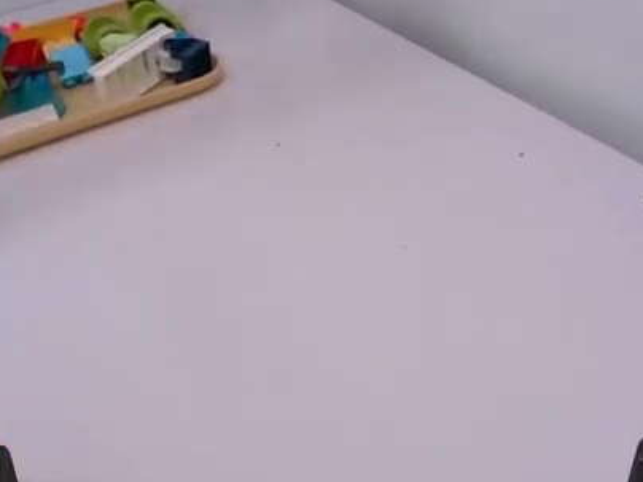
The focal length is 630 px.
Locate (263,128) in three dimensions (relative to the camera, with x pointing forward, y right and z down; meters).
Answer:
(0.492, -0.046, -0.088)

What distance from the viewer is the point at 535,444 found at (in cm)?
26.2

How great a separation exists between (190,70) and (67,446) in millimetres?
355

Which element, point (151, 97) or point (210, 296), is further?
point (151, 97)

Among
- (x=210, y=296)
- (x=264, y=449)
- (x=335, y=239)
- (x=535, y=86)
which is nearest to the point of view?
(x=264, y=449)

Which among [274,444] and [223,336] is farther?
[223,336]

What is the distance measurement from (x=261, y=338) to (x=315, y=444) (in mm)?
70

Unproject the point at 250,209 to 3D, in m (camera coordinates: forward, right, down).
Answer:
(0.411, -0.047, -0.021)

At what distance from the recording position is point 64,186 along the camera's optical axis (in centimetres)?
45.8

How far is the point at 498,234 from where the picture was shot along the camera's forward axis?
0.366m

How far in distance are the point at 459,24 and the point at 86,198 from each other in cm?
34.9

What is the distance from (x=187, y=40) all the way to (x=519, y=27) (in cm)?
28.1

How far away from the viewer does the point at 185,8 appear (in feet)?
2.375

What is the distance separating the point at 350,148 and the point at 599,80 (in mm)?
181

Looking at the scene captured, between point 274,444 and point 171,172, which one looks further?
point 171,172

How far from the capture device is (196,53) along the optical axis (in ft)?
1.764

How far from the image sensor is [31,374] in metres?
0.322

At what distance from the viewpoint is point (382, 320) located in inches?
12.78

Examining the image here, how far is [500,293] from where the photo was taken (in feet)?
1.082

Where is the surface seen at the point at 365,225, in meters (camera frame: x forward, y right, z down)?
(0.385, 0.027, -0.010)

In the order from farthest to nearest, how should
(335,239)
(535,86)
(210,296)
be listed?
(535,86) > (335,239) > (210,296)

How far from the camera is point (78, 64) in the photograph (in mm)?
575

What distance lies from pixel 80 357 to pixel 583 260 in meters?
0.277
